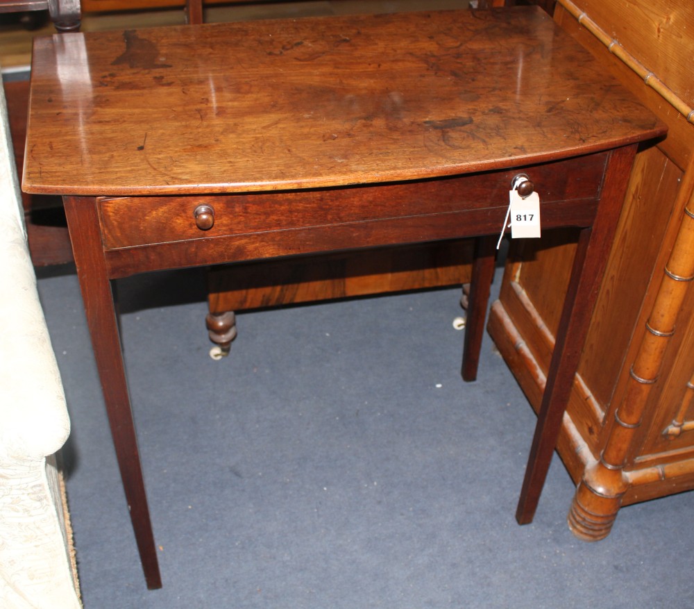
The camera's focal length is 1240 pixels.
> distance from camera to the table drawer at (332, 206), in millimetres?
1525 mm
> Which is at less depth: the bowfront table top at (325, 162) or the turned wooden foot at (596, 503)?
The bowfront table top
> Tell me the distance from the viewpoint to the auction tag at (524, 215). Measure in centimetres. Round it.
158 cm
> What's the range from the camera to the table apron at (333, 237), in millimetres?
1555 mm
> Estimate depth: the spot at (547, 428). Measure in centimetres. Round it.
189 cm
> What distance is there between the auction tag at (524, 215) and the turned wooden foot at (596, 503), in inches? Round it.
23 in
